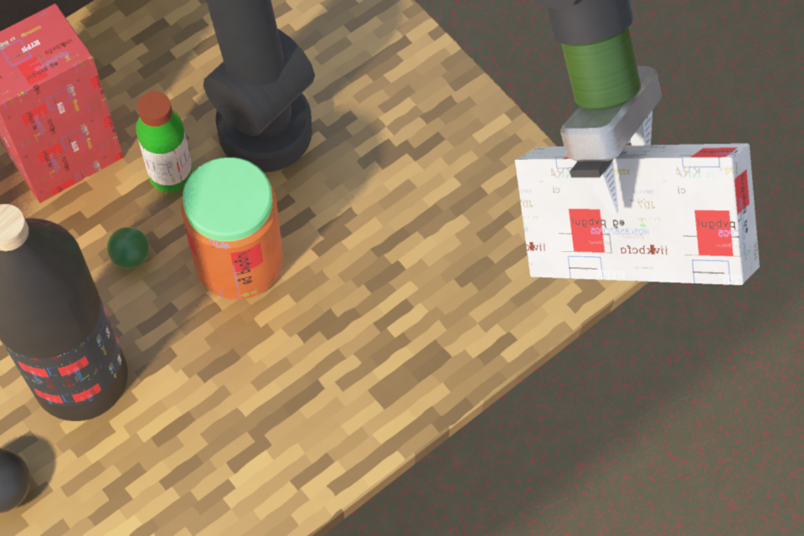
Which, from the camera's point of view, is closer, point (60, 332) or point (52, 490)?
point (60, 332)

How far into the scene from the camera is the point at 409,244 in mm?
1378

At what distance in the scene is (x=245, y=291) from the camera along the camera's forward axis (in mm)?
1327

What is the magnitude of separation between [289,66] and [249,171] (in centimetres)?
12.3

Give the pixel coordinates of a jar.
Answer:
(233, 228)

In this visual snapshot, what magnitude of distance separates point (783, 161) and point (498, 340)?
1.13 m

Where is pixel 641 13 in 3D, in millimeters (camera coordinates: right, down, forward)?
(407, -432, 2422)

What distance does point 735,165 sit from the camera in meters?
0.96

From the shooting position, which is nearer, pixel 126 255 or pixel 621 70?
pixel 621 70

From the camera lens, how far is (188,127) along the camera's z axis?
1427 millimetres

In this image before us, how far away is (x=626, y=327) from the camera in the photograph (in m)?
2.17

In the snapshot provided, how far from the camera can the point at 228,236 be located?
4.033 feet

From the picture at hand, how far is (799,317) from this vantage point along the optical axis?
2.19 metres

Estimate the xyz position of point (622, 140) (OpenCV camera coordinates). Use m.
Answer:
(0.149, -0.086, 0.959)

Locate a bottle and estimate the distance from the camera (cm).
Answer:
(162, 142), 131.3 cm

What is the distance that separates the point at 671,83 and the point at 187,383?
1.30 metres

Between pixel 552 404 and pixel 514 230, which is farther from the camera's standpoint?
pixel 552 404

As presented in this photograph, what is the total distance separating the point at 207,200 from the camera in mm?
1239

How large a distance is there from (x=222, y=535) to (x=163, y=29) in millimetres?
539
